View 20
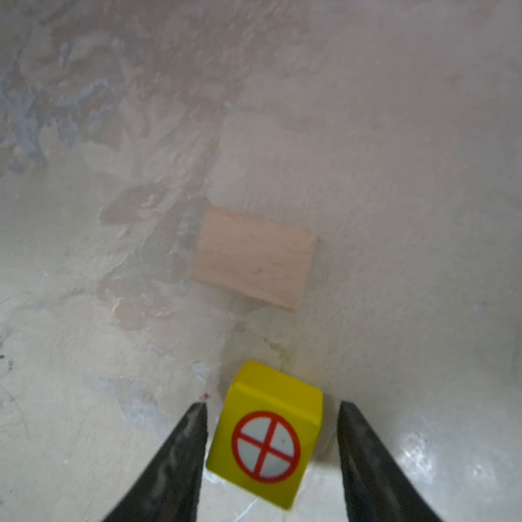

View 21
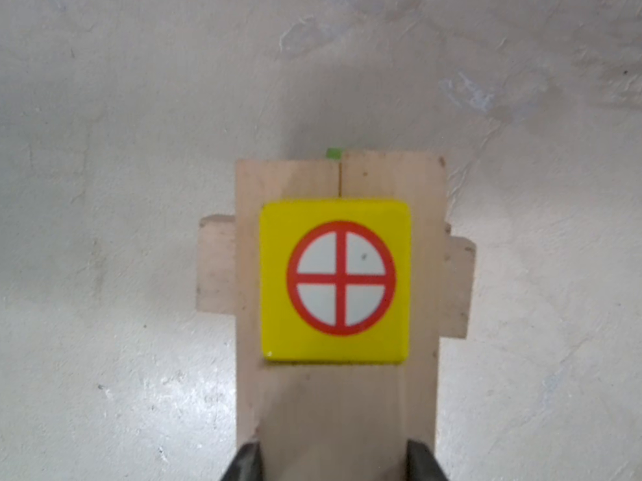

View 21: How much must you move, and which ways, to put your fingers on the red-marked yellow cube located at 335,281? Right: 0.1 cm / up: 4.1 cm / forward: 0.9 cm
